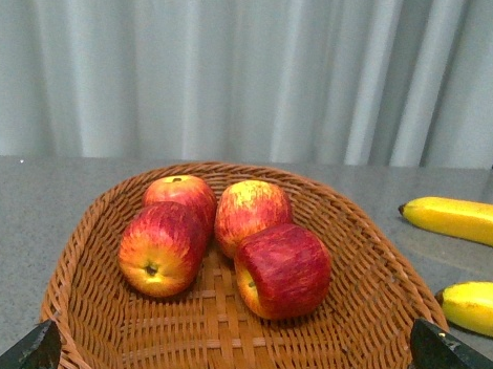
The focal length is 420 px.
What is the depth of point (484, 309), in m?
0.315
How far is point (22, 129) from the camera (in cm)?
67.0
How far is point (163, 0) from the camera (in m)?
0.584
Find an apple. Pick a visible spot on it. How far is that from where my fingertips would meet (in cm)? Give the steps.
Where the fingertips would meet: at (226, 327), depth ≈ 10.2 cm
Apple: at (281, 261), depth ≈ 28.4 cm
Ahead = object depth − fingertip depth = 28.4 − 10.2 = 18.2 cm
Right of the fingertips ≈ 5.3 cm
Down from the fingertips ≈ -0.6 cm
Straight-line distance = √(ahead² + right² + down²) = √(18.2² + 5.3² + (-0.6)²) = 19.0 cm
